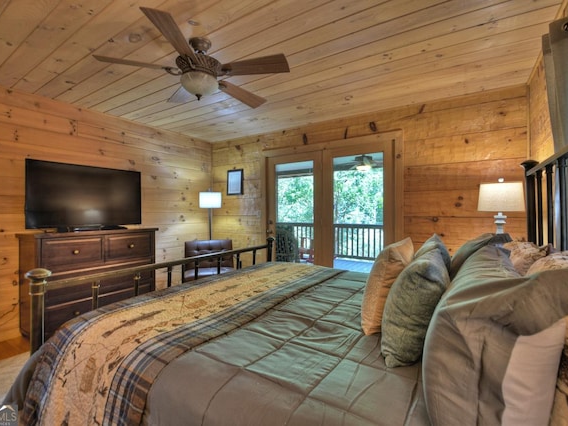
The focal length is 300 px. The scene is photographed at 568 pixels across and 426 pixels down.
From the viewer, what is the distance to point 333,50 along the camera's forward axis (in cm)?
213

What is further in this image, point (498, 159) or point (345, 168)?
point (345, 168)

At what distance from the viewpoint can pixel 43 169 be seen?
280 centimetres

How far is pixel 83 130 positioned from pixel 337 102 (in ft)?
9.31

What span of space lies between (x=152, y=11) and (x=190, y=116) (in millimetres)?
2273

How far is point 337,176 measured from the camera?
379cm

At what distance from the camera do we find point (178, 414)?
2.80 ft

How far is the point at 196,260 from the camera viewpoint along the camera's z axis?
215 cm

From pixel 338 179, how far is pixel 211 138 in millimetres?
2101

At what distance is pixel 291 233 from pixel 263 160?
1.14 m

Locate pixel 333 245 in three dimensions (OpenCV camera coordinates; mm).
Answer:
(624, 413, 3806)

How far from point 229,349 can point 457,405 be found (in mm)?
701

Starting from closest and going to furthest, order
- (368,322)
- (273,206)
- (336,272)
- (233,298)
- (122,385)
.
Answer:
(122,385)
(368,322)
(233,298)
(336,272)
(273,206)

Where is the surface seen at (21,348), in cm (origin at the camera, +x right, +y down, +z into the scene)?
(-236, 122, 259)

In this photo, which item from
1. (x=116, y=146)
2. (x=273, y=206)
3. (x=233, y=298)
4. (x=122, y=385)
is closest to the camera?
(x=122, y=385)

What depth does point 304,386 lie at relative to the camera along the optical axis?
2.86ft

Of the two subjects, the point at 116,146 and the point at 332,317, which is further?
the point at 116,146

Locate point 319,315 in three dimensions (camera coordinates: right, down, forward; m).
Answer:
(0.17, 0.49, 1.43)

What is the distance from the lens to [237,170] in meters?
4.57

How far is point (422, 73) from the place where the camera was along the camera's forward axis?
2.52 metres

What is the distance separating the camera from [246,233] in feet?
14.8

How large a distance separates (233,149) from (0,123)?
270 cm

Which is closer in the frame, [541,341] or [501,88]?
[541,341]
